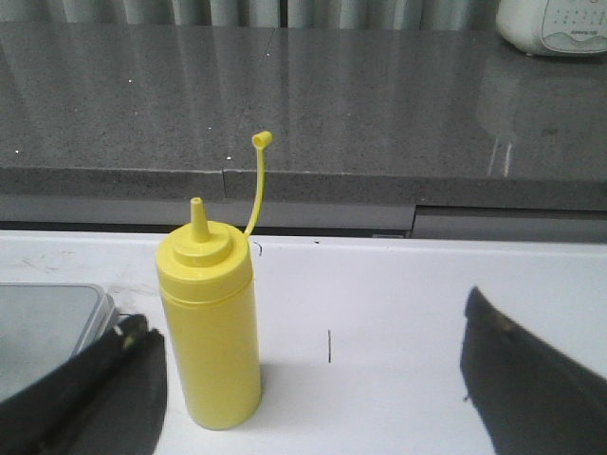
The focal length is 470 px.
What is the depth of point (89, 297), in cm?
44.2
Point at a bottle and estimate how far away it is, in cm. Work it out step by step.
Pixel: (203, 260)
Opposite edges: (158, 277), (252, 281)
Span in pixels = sqrt((252 - 158)^2 + (281 - 277)^2) = 94 px
Physical span: about 5.9 cm
Distance = focal length * physical span / span in pixels = 470 * 5.9 / 94 = 29.5 cm
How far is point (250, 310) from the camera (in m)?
0.324
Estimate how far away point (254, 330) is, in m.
0.342
